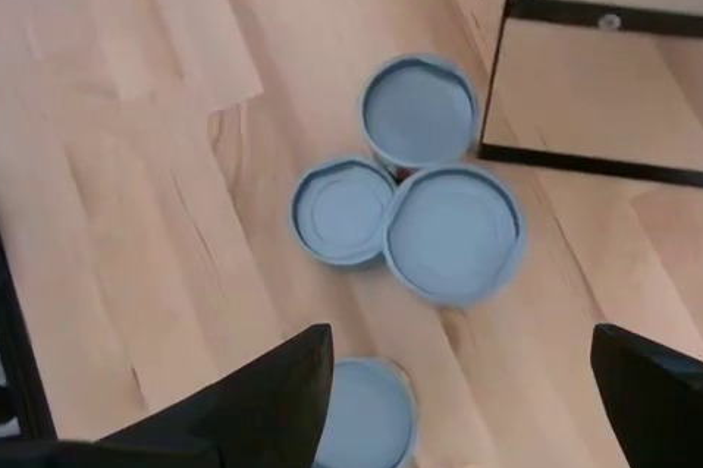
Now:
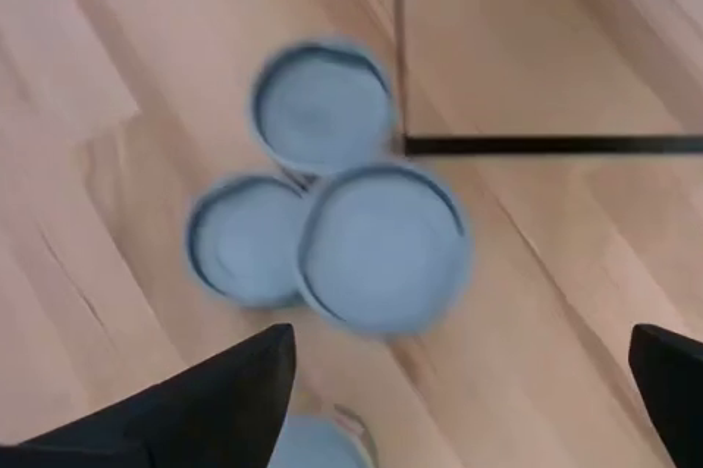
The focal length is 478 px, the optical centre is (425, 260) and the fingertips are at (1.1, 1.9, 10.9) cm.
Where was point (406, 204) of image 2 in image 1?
[475, 202]
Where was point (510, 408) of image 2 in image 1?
[532, 383]
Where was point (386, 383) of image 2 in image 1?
[433, 346]
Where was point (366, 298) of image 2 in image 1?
[434, 271]
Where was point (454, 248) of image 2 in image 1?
[509, 245]
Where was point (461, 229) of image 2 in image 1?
[518, 230]
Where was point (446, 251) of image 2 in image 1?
[502, 246]
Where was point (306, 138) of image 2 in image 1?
[401, 136]
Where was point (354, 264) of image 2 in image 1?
[428, 243]
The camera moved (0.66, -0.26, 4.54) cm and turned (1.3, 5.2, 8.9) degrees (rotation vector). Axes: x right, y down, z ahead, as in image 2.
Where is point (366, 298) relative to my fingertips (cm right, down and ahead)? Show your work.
Same point in image 1: (434, 271)
Lens distortion: small
With the camera's turn undone = (434, 271) rotated by (-1.3, -5.2, -8.9) degrees = (393, 284)
Parallax in x = 393 − 366 = 27 px
Pixels from centre = 393 − 425 = -32 px
Depth = (focal length × move right − pixels from centre × move ahead) ÷ parallax = (478 × 0.66 − (-32) × 4.54) ÷ 27 = (315.48 − (-145.28)) ÷ 27 = 460.76 ÷ 27 = 17.1 cm
Right of the camera = (x − centre x) × depth ÷ focal length = (366 − 425) × 17.1 ÷ 478 = -2.1 cm
Down from the camera = (y − centre y) × depth ÷ focal length = (298 − 260) × 17.1 ÷ 478 = 1.4 cm
From the fingertips = (right, down, depth) − fingertips = (-2.1, 1.4, 17.1) − (1.1, 1.9, 10.9) = (-3.2, -0.5, 6.2) cm
Between the fingers? no
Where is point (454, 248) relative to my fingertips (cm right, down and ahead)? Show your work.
Same point in image 1: (509, 245)
Lens distortion: small
With the camera's turn undone = (509, 245) rotated by (-1.3, -5.2, -8.9) degrees = (463, 247)
Parallax in x = 463 − 454 = 9 px, too small to triangulate
Depth ≈ 17.5 cm
Right of the camera = (x − centre x) × depth ÷ focal length = (454 − 425) × 17.5 ÷ 478 = 1.1 cm
Down from the camera = (y − centre y) × depth ÷ focal length = (248 − 260) × 17.5 ÷ 478 = -0.4 cm
From the fingertips = (right, down, depth) − fingertips = (1.1, -0.4, 17.5) − (1.1, 1.9, 10.9) = (0.0, -2.3, 6.6) cm
Between the fingers? no
